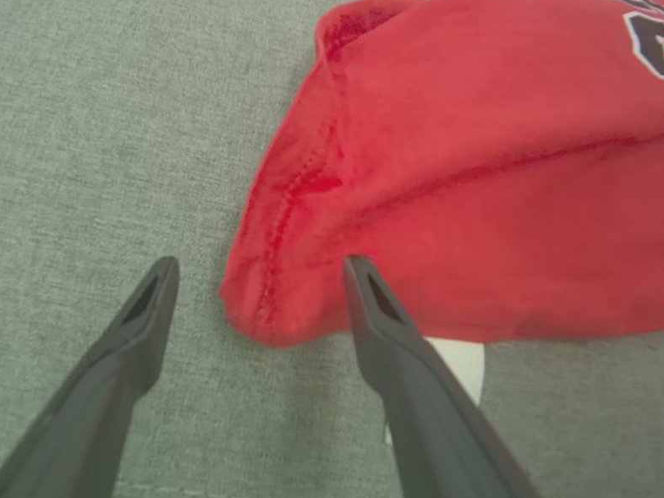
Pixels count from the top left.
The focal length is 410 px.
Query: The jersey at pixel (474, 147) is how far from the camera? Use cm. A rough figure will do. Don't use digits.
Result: Fourteen centimetres
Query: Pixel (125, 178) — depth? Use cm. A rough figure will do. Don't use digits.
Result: Twelve centimetres
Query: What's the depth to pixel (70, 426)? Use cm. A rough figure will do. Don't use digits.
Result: Six centimetres
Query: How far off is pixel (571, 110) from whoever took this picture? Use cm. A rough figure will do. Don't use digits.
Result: Sixteen centimetres
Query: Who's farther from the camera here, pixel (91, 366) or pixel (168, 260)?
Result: Pixel (168, 260)
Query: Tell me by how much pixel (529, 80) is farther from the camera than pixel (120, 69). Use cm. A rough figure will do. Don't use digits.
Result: Three centimetres
